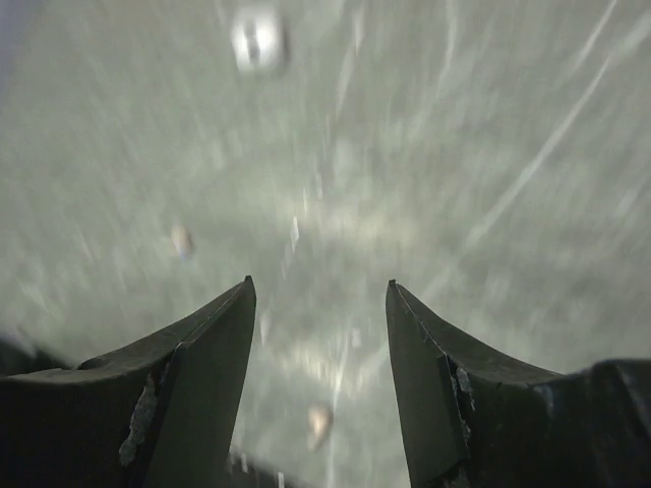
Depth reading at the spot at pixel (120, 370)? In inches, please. 2.8 inches.
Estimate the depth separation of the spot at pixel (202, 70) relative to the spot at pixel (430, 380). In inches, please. 14.3 inches.
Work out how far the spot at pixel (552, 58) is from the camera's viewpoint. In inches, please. 13.0 inches.
